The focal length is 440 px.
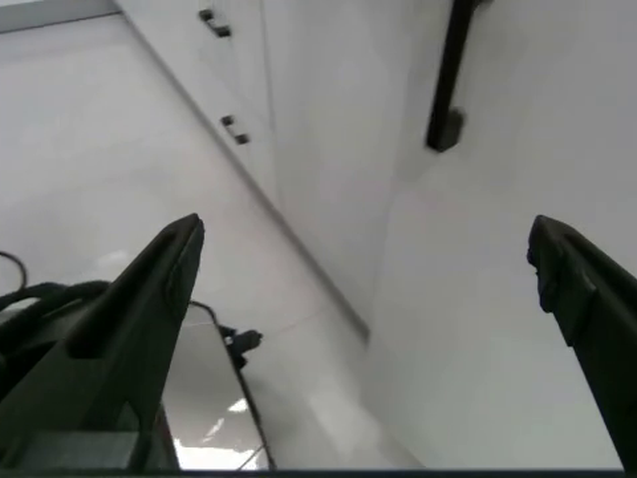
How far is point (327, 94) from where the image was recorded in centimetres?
55.0

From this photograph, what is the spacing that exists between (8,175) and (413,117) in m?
1.23

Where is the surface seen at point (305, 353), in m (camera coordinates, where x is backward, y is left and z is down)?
(-0.799, 0.023, 0.211)

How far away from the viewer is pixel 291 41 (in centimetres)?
57.8

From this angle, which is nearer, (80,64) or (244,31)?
(244,31)

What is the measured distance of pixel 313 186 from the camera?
2.353 feet

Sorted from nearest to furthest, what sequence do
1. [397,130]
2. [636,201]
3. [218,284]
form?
1. [636,201]
2. [397,130]
3. [218,284]

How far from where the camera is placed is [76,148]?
126.0 centimetres

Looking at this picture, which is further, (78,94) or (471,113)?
(78,94)

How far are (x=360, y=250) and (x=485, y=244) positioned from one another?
11.22 inches

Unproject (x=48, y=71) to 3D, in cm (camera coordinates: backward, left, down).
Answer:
(-153.8, 93.3, -58.1)

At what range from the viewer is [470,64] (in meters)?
0.32

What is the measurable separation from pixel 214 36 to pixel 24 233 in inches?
26.43

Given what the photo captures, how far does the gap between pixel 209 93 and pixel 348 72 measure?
0.66 metres

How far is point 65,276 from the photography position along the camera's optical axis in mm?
979

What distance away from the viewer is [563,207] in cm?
28.7

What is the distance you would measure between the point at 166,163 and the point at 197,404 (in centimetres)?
80.7

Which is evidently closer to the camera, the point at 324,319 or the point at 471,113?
the point at 471,113

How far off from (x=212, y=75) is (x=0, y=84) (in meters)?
1.03

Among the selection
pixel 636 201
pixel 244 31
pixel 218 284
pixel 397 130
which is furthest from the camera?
pixel 218 284

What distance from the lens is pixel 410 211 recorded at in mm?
460

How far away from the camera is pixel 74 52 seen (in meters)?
1.60

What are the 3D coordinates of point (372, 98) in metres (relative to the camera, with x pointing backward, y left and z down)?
(-0.459, -0.057, -0.149)
